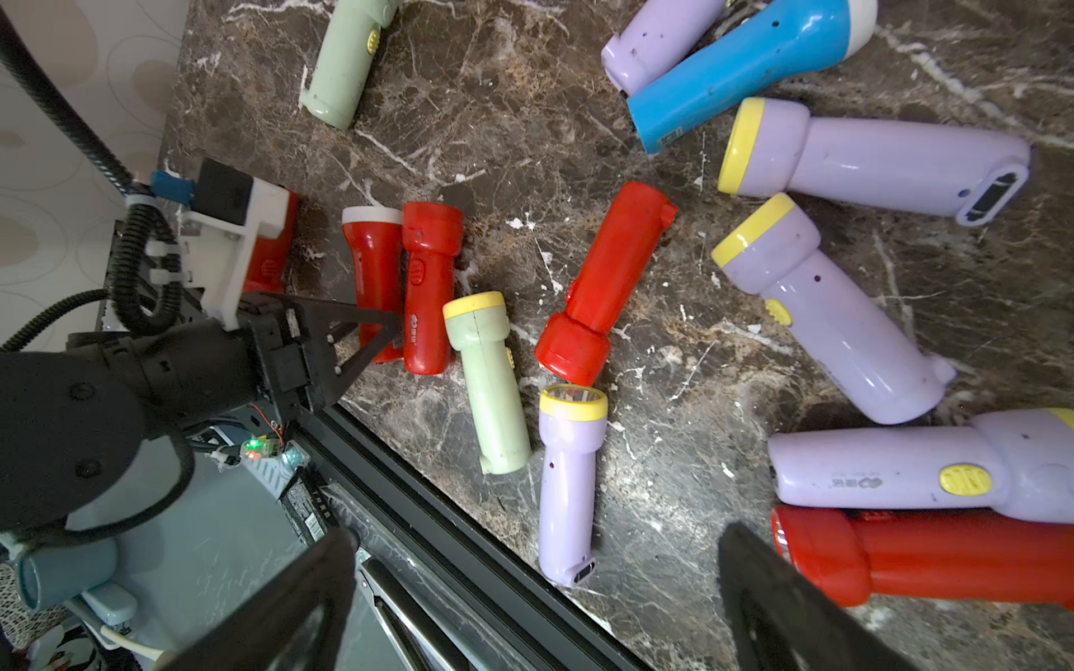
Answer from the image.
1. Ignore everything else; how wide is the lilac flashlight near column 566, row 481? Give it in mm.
36 millimetres
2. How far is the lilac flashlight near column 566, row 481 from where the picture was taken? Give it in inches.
9.5 inches
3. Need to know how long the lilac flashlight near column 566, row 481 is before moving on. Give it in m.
0.128 metres
